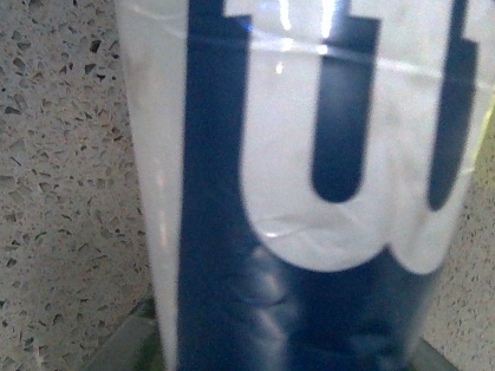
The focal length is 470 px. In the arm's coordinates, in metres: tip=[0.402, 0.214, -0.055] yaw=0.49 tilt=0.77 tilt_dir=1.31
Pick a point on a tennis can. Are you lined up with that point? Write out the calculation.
Tennis can: at (329, 194)
Where the gripper would land if it went straight down: (164, 268)
Gap right in the image ≈ -0.018 m (as if seen from straight overhead; perspective puts the point's pixel right of the landing spot)
Gap up in the image ≈ 0.021 m
Image right, in the arm's axes = (cos(yaw), sin(yaw)) = (cos(0.49), sin(0.49)) = (0.882, 0.471)
Image up, in the arm's axes = (-sin(yaw), cos(yaw)) = (-0.471, 0.882)
Move = gap right · image right + gap up · image up = -0.018 · (0.882, 0.471) + 0.021 · (-0.471, 0.882) = (-0.026, 0.010) m
Goal = tip + move = (0.402, 0.214) + (-0.026, 0.010) = (0.376, 0.224) m
Length of the move = √((-0.026)² + 0.010²) = 0.028 m
Lined up (within 0.02 m)? 0.028 ≥ 0.02, so no
